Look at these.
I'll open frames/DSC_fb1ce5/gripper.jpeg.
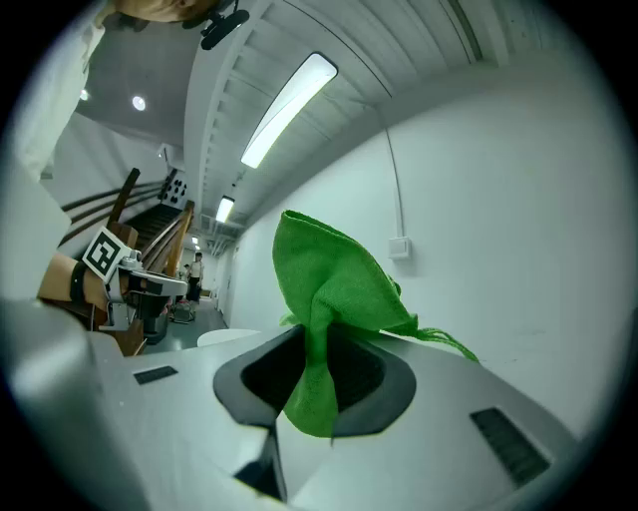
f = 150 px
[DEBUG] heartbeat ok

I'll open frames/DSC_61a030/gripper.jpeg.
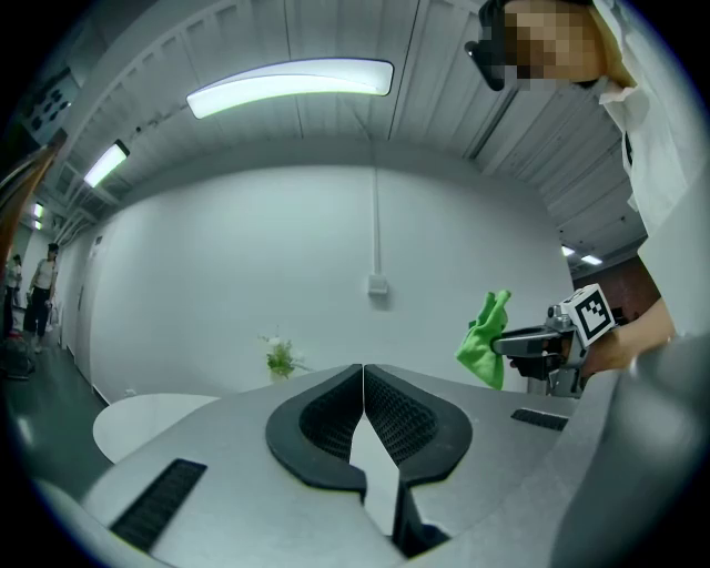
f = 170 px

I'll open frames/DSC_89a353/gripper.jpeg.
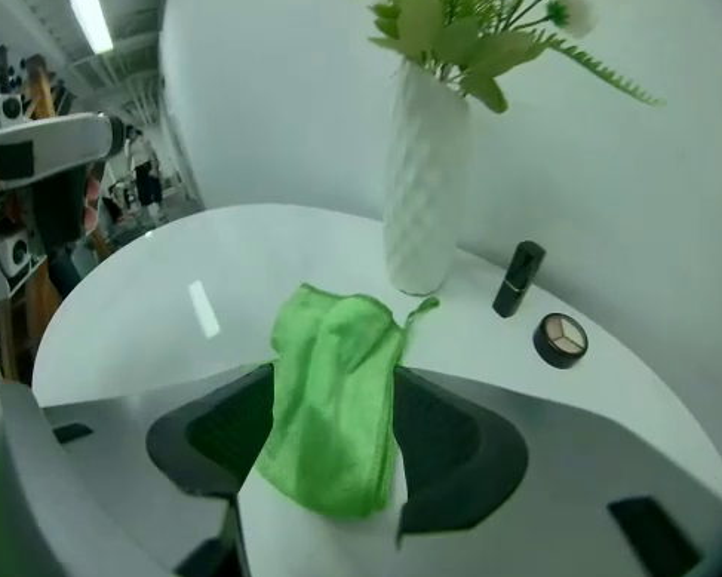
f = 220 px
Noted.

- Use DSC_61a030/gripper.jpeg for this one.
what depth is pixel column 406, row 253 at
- ~0.85 m
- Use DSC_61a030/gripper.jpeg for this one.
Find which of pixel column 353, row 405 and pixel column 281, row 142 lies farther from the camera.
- pixel column 281, row 142
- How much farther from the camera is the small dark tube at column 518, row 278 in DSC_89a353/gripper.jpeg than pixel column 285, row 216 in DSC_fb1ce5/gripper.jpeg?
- 0.08 m
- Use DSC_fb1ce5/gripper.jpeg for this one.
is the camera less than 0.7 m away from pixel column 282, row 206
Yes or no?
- no
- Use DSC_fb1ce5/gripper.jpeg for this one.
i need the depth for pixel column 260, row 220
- ~2.41 m
